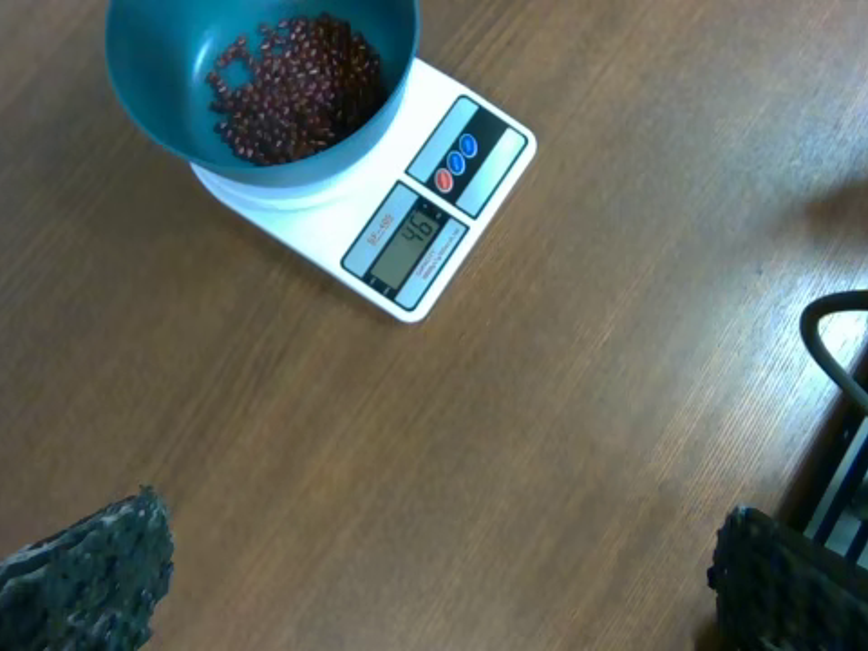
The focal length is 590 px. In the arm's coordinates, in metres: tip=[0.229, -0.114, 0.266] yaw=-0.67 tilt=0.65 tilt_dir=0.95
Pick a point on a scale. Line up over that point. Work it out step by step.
Scale: pixel (386, 225)
Going straight down, the gripper lands at: (467, 468)
Offset right in the image ≈ -0.052 m
Offset up in the image ≈ 0.151 m
Image right, in the arm's axes = (cos(yaw), sin(yaw)) = (cos(-0.67), sin(-0.67)) = (0.784, -0.621)
Image up, in the arm's axes = (-sin(yaw), cos(yaw)) = (0.621, 0.784)
Move = offset right × image right + offset up × image up = -0.052 × (0.784, -0.621) + 0.151 × (0.621, 0.784) = (0.053, 0.151) m
Goal = tip + move = (0.229, -0.114) + (0.053, 0.151) = (0.282, 0.037) m
Distance to move = √(0.053² + 0.151²) = 0.160 m
Lined up before moving (within 0.02 m)? 0.160 ≥ 0.02, so no
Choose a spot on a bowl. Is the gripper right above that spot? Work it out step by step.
Bowl: pixel (169, 35)
Going straight down, the gripper lands at: (467, 468)
Offset right in the image ≈ -0.179 m
Offset up in the image ≈ 0.251 m
Image right, in the arm's axes = (cos(yaw), sin(yaw)) = (cos(-0.67), sin(-0.67)) = (0.784, -0.621)
Image up, in the arm's axes = (-sin(yaw), cos(yaw)) = (0.621, 0.784)
Move = offset right × image right + offset up × image up = -0.179 × (0.784, -0.621) + 0.251 × (0.621, 0.784) = (0.016, 0.308) m
Goal = tip + move = (0.229, -0.114) + (0.016, 0.308) = (0.245, 0.194) m
Distance to move = √(0.016² + 0.308²) = 0.308 m
Lined up (within 0.02 m)? 0.308 ≥ 0.02, so no
